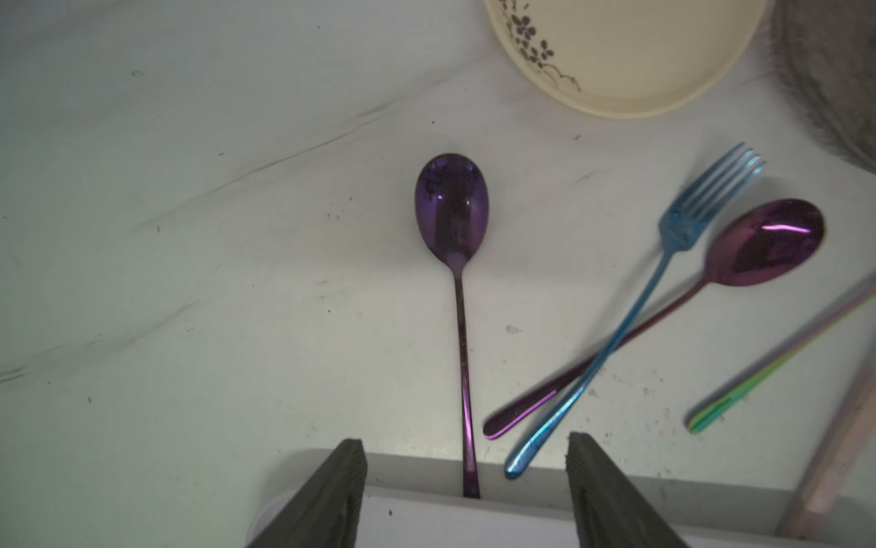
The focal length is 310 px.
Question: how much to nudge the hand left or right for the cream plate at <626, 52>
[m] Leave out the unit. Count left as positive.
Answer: -0.097

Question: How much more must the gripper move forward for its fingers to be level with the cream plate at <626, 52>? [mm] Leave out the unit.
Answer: 134

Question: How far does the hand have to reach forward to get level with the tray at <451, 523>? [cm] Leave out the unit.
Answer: 3.6

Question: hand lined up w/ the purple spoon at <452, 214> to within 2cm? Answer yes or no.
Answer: No.

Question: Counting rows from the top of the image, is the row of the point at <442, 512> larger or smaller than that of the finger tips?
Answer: Larger.

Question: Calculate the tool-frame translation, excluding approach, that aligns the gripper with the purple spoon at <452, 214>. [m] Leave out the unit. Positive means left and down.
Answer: [-0.004, -0.042]

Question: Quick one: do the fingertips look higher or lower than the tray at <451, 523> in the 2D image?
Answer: Higher.

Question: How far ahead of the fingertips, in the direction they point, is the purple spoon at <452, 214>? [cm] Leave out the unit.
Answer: 9.1

